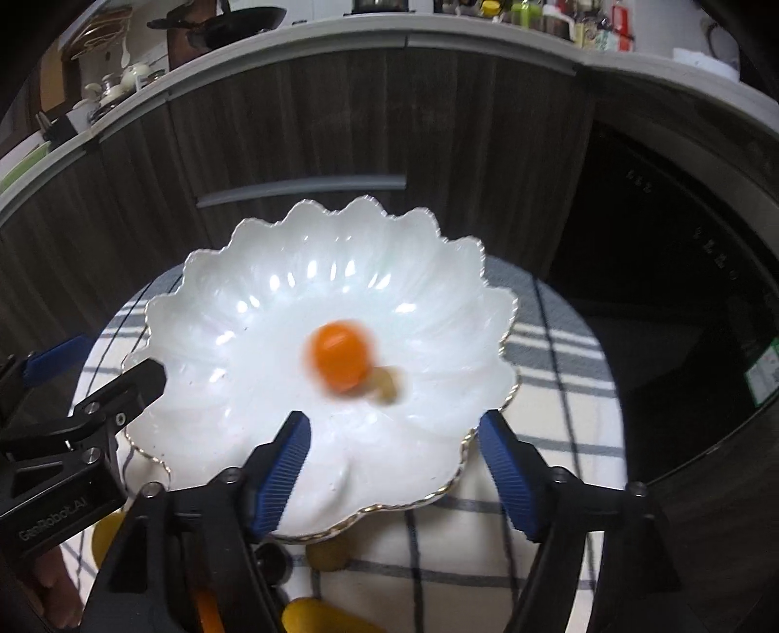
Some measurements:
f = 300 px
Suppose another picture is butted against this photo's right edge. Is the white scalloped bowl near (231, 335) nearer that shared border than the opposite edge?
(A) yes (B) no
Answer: (B)
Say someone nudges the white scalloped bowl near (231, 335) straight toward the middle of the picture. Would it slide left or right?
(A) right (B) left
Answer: (A)
